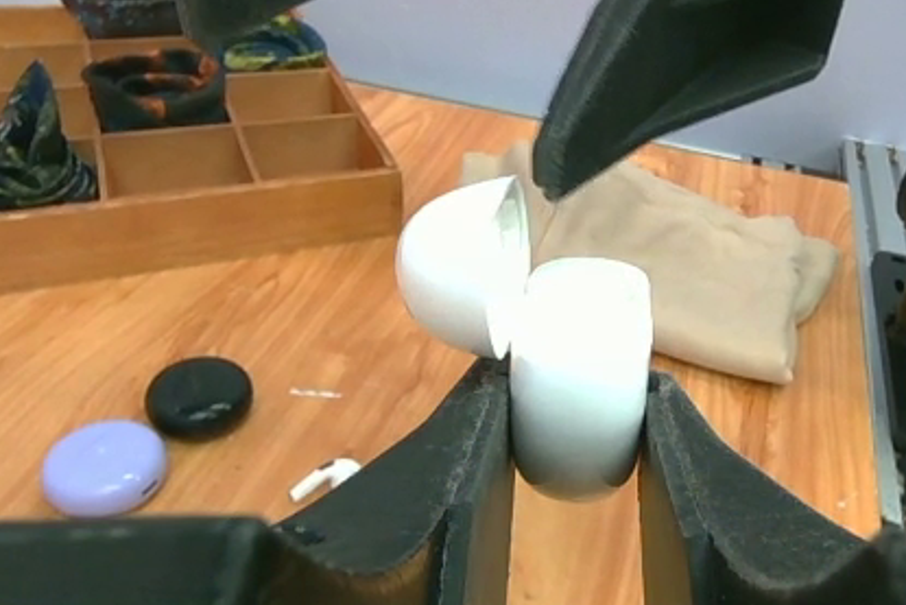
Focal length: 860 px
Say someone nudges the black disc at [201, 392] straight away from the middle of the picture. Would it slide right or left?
left
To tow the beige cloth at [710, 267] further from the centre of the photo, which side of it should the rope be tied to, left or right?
right
